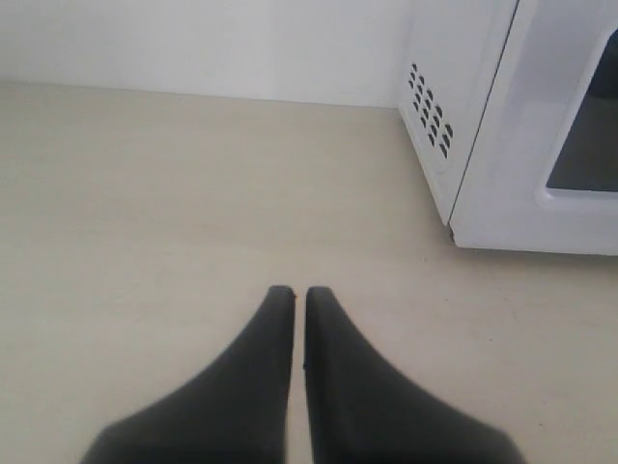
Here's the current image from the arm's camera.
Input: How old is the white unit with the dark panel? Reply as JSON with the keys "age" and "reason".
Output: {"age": null, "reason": "The photo can't show how old the unit is."}
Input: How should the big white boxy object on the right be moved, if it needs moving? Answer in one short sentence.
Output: Support it from underneath on both sides and keep it upright, as it looks too bulky for a small gripper.
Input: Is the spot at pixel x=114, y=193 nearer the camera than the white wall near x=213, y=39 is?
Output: yes
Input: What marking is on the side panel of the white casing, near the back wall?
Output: Rows of small dark holes
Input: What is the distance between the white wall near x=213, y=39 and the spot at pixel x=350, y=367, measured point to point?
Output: 58.4 centimeters
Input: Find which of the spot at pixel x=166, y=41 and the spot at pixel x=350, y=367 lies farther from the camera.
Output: the spot at pixel x=166, y=41
